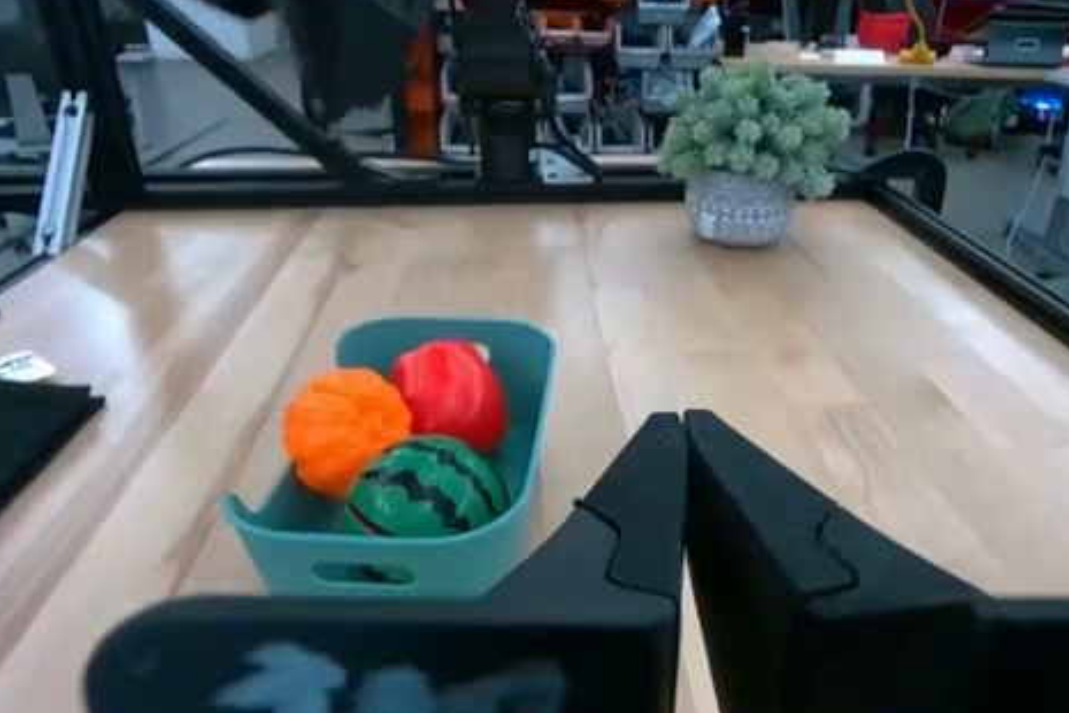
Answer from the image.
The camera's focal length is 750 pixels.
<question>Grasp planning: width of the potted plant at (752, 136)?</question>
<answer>roughly 13.8 centimeters</answer>
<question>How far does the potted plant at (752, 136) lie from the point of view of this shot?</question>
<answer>It's 55.7 centimeters away.</answer>
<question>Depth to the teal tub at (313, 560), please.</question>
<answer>Roughly 23.2 centimeters from the viewpoint.</answer>
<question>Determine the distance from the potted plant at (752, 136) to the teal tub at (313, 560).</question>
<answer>Approximately 43.6 centimeters.</answer>
